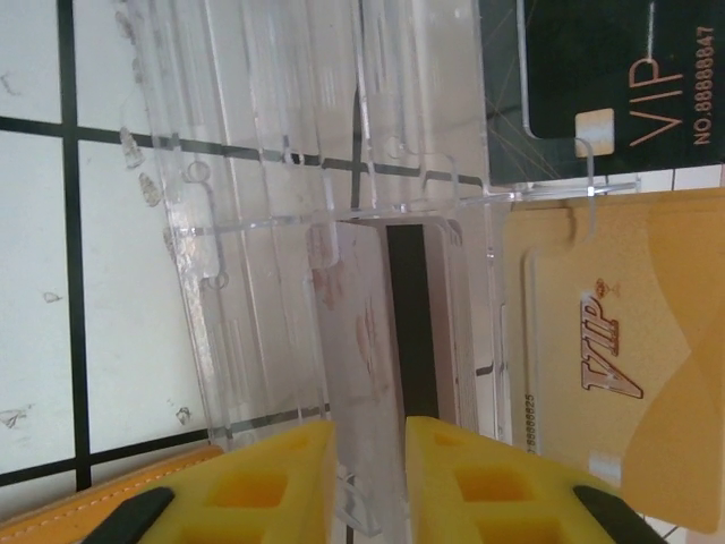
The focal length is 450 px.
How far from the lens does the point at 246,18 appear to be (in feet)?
0.498

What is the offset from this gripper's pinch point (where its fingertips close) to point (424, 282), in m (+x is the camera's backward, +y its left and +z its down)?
(-0.022, -0.014, -0.033)

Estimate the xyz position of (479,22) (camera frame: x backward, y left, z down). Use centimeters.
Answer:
(-12.2, -3.2, -7.0)

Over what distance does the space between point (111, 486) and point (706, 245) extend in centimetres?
17.1

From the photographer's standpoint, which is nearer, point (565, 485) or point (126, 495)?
point (565, 485)

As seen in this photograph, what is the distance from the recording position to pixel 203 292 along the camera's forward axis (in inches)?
6.00

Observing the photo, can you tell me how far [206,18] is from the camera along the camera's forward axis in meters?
0.145

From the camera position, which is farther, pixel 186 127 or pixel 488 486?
pixel 186 127

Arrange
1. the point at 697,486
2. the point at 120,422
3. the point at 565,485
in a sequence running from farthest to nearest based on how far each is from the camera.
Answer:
the point at 120,422 → the point at 697,486 → the point at 565,485

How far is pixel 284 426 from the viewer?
0.575ft

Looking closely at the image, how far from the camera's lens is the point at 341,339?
0.144m

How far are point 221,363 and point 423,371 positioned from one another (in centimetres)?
7.6

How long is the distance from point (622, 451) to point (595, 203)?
0.230ft

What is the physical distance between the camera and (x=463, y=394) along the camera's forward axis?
118 millimetres

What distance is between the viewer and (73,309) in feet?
0.433

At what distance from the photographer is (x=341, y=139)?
178 millimetres

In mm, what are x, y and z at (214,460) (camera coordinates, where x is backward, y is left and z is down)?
(-72, 24, 30)

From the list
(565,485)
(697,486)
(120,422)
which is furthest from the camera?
(120,422)

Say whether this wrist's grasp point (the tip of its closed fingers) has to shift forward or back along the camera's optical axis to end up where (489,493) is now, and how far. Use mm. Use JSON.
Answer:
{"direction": "back", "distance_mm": 21}

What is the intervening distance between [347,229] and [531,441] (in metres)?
0.089

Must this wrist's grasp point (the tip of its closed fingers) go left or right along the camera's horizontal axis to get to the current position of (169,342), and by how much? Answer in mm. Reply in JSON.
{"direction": "left", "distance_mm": 66}

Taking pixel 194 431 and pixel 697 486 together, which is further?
pixel 194 431

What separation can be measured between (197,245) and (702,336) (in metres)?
0.147

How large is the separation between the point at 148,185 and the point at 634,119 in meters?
0.138

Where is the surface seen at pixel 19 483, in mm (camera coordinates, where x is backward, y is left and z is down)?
(-129, 99, 60)

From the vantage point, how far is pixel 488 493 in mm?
72

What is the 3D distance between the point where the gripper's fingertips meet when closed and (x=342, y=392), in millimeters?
58
